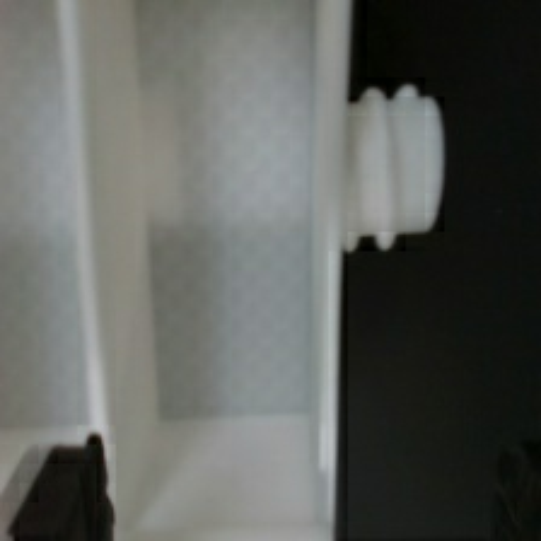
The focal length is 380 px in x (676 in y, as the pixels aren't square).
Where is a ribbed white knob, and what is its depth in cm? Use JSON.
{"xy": [399, 167], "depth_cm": 9.5}
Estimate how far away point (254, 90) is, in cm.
12.9
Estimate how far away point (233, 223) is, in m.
0.136
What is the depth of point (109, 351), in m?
0.108
